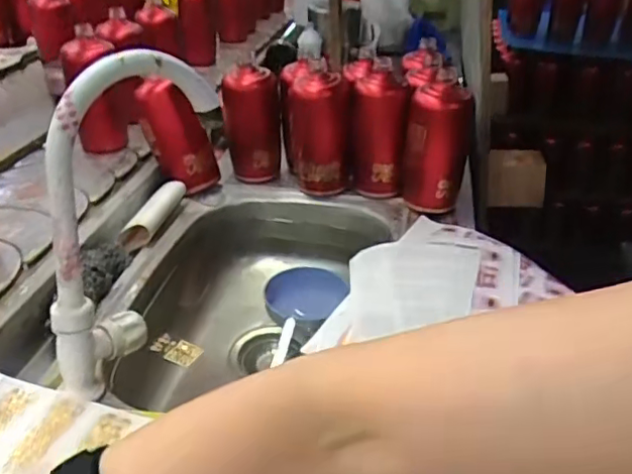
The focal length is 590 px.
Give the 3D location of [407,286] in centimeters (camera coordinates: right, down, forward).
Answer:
(10.4, 5.7, 67.6)

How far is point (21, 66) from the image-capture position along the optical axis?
1.347 meters

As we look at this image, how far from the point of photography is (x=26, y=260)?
0.688 m

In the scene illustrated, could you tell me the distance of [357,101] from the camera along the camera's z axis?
799mm

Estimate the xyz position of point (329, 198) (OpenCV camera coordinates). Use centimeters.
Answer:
(2.0, -5.8, 88.3)

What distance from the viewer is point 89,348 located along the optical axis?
529 mm

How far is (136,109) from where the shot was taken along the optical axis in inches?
38.55

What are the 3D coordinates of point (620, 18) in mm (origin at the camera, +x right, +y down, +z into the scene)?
(992, -713, 1926)

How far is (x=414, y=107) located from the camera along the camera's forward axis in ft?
2.496

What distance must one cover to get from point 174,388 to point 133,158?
0.396 metres

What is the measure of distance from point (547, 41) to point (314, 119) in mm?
1560

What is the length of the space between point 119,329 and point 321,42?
3.483ft

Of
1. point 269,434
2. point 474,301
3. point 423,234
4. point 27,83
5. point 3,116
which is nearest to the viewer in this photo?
point 269,434

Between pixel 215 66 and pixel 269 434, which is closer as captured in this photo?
pixel 269 434

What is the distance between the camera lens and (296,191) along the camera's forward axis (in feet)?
2.955

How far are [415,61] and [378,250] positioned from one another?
0.377 meters

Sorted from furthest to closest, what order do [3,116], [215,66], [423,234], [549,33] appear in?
[549,33] > [215,66] > [3,116] > [423,234]

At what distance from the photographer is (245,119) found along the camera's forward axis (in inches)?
34.85

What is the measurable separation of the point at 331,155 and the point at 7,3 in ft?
3.658

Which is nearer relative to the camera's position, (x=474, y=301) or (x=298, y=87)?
(x=474, y=301)

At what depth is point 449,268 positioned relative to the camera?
2.318ft

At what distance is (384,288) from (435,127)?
25.9cm

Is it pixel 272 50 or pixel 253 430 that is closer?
pixel 253 430
